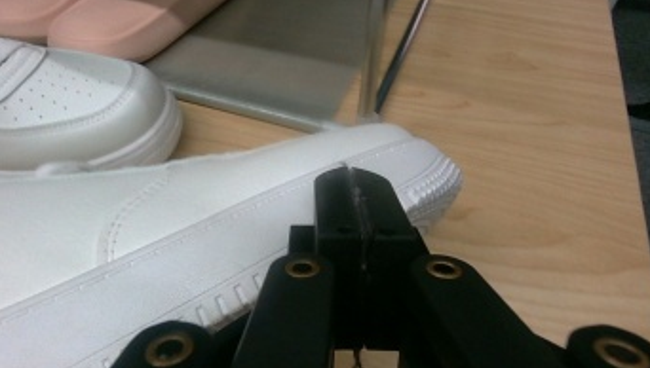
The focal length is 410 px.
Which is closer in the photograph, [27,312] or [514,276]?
[27,312]

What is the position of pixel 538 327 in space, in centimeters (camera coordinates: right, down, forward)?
(10.2, 6.9, 20.1)

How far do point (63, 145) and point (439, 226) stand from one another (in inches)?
8.27

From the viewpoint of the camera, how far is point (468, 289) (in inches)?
2.66

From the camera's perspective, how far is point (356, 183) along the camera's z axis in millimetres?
100

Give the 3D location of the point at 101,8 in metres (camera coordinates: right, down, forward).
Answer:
(-0.180, -0.142, 0.324)

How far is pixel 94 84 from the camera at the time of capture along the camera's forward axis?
0.225 metres

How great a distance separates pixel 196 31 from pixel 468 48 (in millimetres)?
235

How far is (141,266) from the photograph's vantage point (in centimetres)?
10.5

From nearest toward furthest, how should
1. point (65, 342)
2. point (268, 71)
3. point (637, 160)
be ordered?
point (65, 342) < point (268, 71) < point (637, 160)

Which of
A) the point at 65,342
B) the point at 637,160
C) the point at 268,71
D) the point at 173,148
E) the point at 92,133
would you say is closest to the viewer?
the point at 65,342

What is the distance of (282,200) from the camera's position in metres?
0.126

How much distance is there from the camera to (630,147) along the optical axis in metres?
0.278

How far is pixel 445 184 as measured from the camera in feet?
0.487

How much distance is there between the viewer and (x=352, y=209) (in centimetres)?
8.8

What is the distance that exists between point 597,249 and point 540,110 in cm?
11.3

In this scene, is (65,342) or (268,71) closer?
(65,342)

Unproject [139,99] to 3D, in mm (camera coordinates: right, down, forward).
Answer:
(-103, -47, 225)

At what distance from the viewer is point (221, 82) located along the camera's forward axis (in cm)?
31.4

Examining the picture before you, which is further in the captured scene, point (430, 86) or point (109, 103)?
point (430, 86)

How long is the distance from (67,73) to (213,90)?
10.1cm

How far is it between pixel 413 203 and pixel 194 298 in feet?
0.235

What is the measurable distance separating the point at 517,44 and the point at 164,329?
14.81 inches
